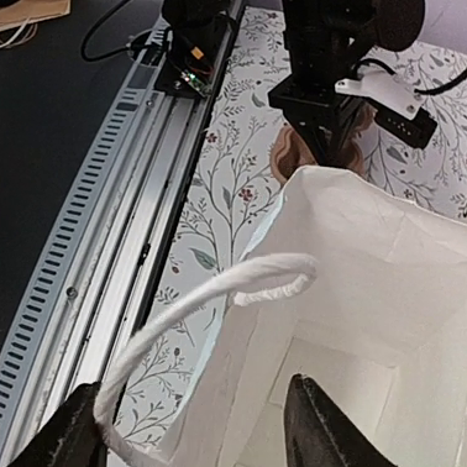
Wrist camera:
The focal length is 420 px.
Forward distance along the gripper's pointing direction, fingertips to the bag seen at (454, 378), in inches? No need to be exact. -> 2
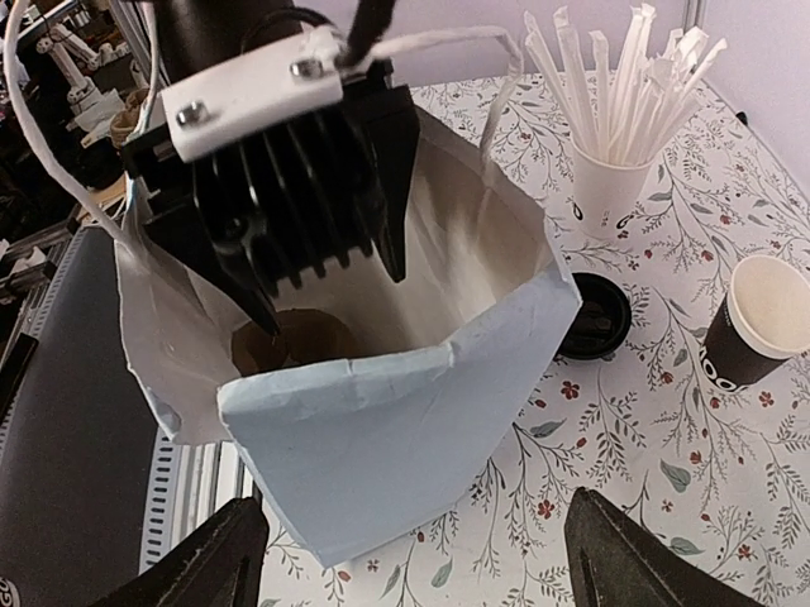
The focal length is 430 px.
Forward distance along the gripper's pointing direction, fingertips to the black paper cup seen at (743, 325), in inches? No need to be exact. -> 6
